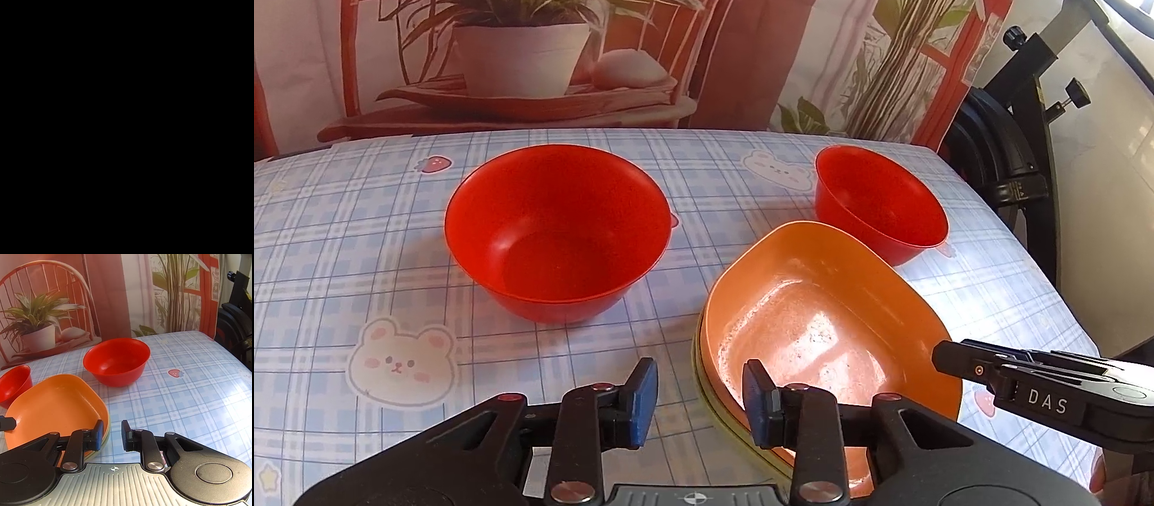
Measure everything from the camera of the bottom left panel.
Q1. From where this photo was taken, how far away is the small red bowl at pixel 10,386?
Options: 270 mm | 33 mm | 66 mm | 133 mm
A1. 270 mm

Q2. From where this photo was taken, how far away is the large red bowl at pixel 117,361?
Options: 1243 mm | 613 mm | 303 mm
A2. 303 mm

Q3. From where this photo was taken, how far away is the surface at 161,297?
Options: 224 mm | 847 mm | 115 mm | 436 mm
A3. 436 mm

Q4. From where this photo was taken, how far away is the table at pixel 197,399?
Options: 923 mm | 221 mm | 108 mm | 452 mm
A4. 221 mm

Q5. From where this photo was taken, how far away is the surface at 10,297?
Options: 312 mm | 143 mm | 65 mm | 30 mm
A5. 312 mm

Q6. From where this photo was taken, how far away is the surface at 59,367?
Options: 337 mm | 593 mm
A6. 337 mm

Q7. Estimate the distance between the camera and the surface at 218,387.
Options: 235 mm | 113 mm
A7. 235 mm

Q8. what depth is the surface at 42,278 at
Options: 670 mm | 311 mm | 145 mm | 1441 mm
A8. 311 mm

